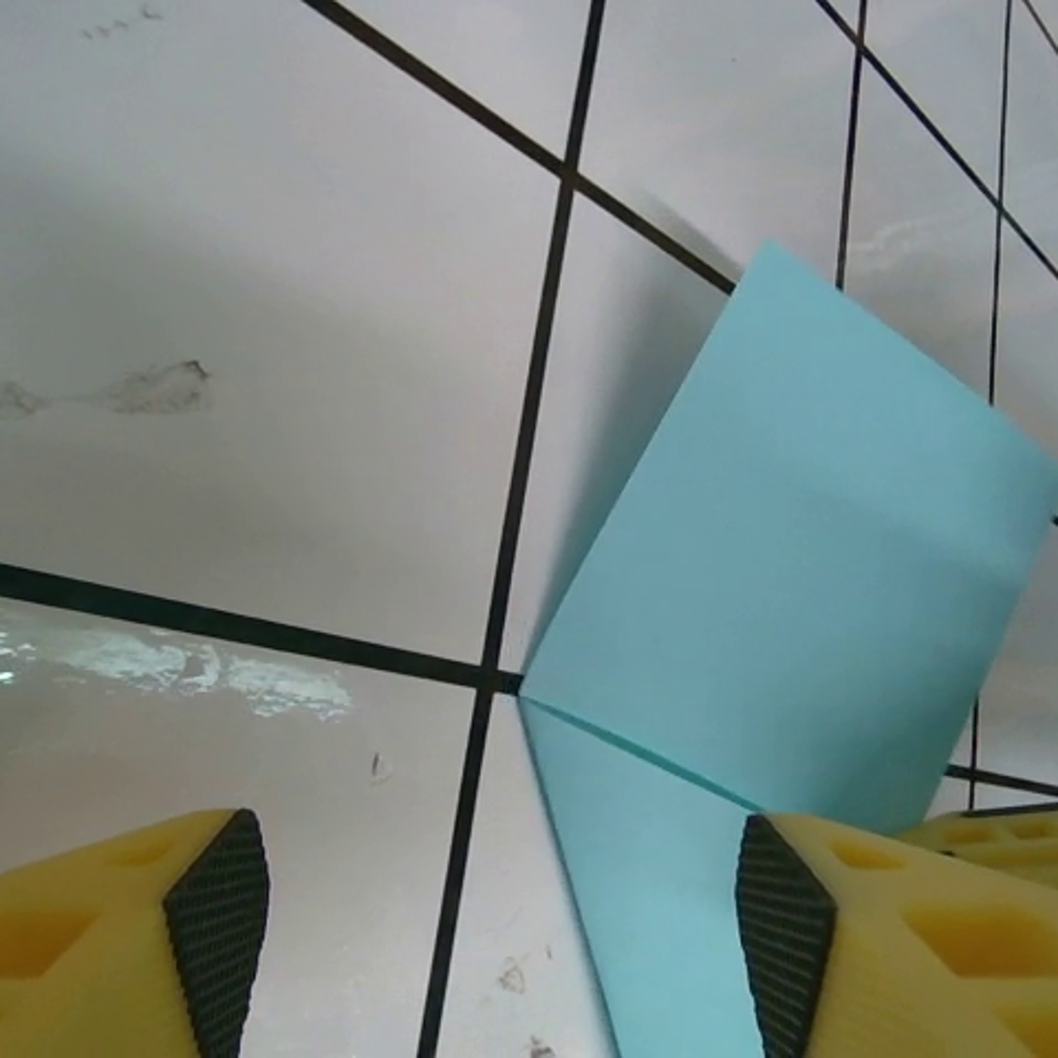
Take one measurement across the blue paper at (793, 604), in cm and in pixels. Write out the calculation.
Real span ≈ 10.6 cm
Edge pixels: (703, 785), (919, 353)
Apparent span = √((919 - 703)² + (785 - 353)²) = 483 px
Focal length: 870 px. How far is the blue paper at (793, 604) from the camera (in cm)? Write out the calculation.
Distance from the camera = focal length · real span / apparent span = 870 · 10.6 / 483 = 19.1 cm
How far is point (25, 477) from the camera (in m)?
0.109
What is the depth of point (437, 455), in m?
0.149
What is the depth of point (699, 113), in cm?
20.2
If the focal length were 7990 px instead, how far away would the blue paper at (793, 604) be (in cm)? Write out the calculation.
Distance from the camera = focal length · real span / apparent span = 7990 · 10.6 / 483 = 175.3 cm
